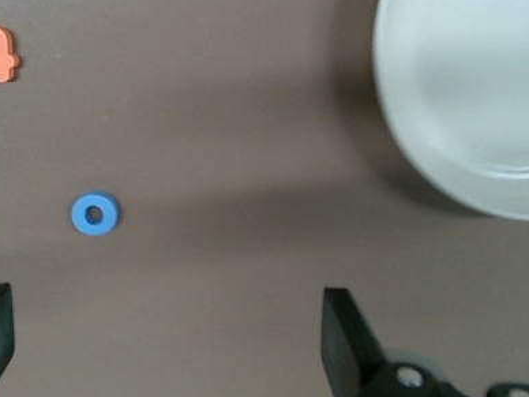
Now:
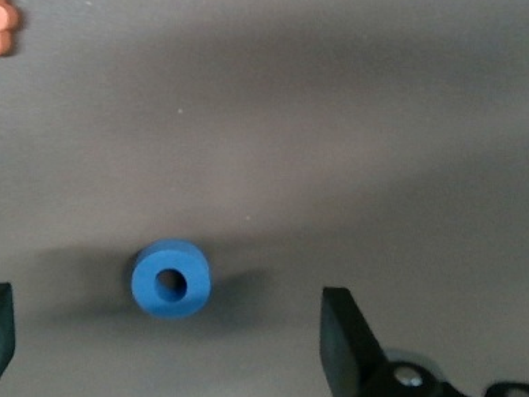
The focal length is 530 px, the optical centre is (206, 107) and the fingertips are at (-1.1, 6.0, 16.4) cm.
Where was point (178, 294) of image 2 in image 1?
[98, 220]
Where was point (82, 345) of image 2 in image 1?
[41, 249]
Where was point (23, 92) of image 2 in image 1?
[19, 101]
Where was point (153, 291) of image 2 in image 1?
[83, 218]
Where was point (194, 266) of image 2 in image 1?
[107, 205]
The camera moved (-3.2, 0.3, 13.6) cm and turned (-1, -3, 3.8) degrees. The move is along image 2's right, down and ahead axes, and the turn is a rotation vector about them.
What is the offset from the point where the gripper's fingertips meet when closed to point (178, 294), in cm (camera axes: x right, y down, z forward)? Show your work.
In image 1: (98, 220)
Lens distortion: small
With the camera's turn undone = (98, 220) rotated by (1, 3, -3.8) degrees = (134, 215)
Disparity in y = 215 - 294 = -79 px
Pixels from centre = 215 - 107 = 108 px
Depth = (focal length * move down - pixels from centre * move ahead) / disparity = (530 * 0.3 - 108 * 13.6) / (-79) = (159 - 1468.8) / (-79) = -1309.8 / (-79) = 16.6 cm
Right of the camera = (x - centre x) * depth / focal length = (178 - 206) * 16.6 / 530 = -0.9 cm
Down from the camera = (y - centre y) * depth / focal length = (294 - 107) * 16.6 / 530 = 5.9 cm
From the fingertips = (right, down, depth) - fingertips = (-0.9, 5.9, 16.6) - (-1.1, 6.0, 16.4) = (0.2, -0.1, 0.2) cm
Would closing now pinch that exact spot? yes
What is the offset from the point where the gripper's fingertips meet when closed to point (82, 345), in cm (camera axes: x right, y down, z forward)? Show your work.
In image 1: (41, 249)
Lens distortion: small
With the camera's turn undone = (41, 249) rotated by (1, 3, -3.8) degrees = (81, 247)
Disparity in y = 247 - 345 = -98 px
Pixels from centre = 247 - 107 = 140 px
Depth = (focal length * move down - pixels from centre * move ahead) / disparity = (530 * 0.3 - 140 * 13.6) / (-98) = (159 - 1904) / (-98) = -1745 / (-98) = 17.8 cm
Right of the camera = (x - centre x) * depth / focal length = (82 - 206) * 17.8 / 530 = -4.2 cm
Down from the camera = (y - centre y) * depth / focal length = (345 - 107) * 17.8 / 530 = 8.0 cm
From the fingertips = (right, down, depth) - fingertips = (-4.2, 8.0, 17.8) - (-1.1, 6.0, 16.4) = (-3.1, 2.0, 1.4) cm
Would closing now pinch that exact spot? no
